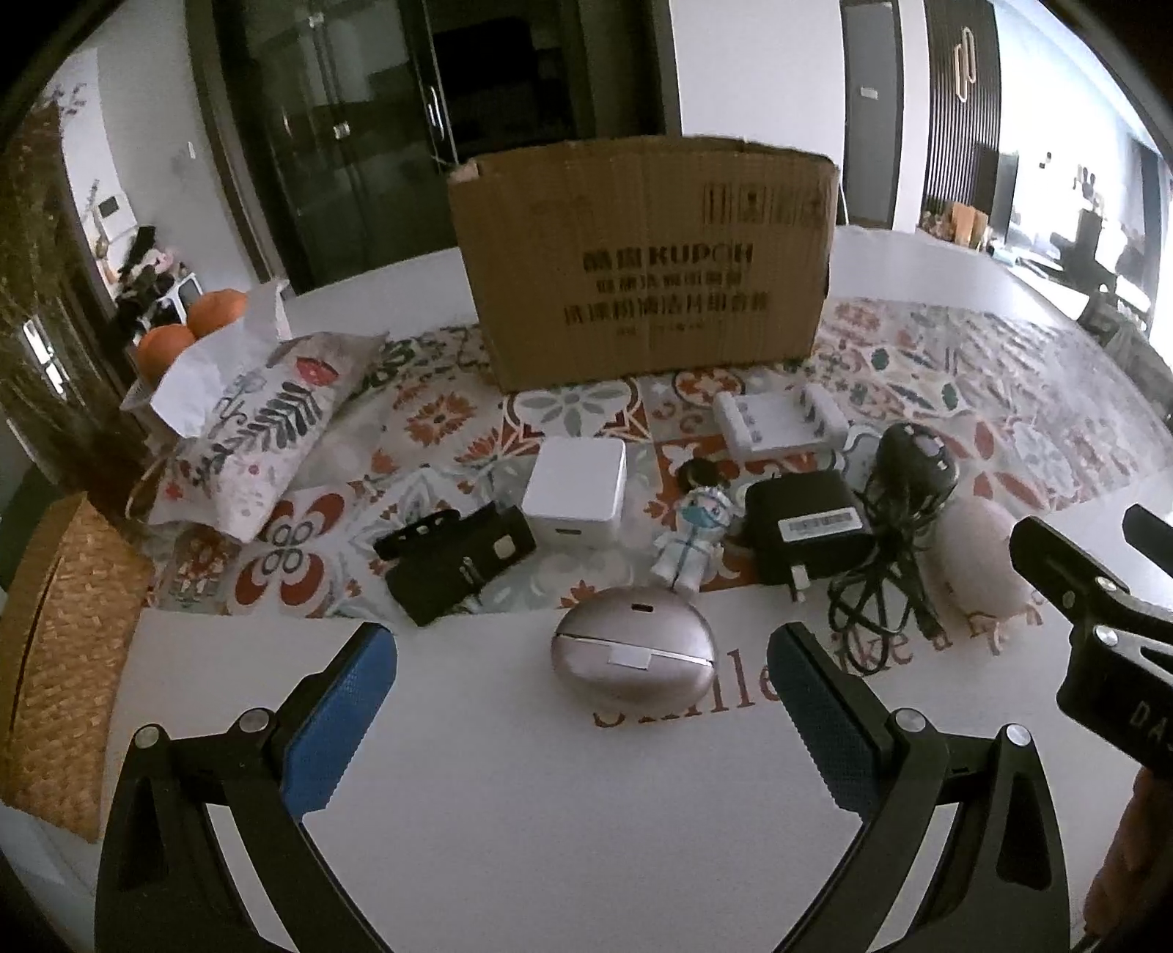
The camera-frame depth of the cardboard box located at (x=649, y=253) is 22.1 centimetres.
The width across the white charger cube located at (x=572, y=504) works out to 4.6 centimetres.
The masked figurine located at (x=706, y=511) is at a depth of 18.9 centimetres.
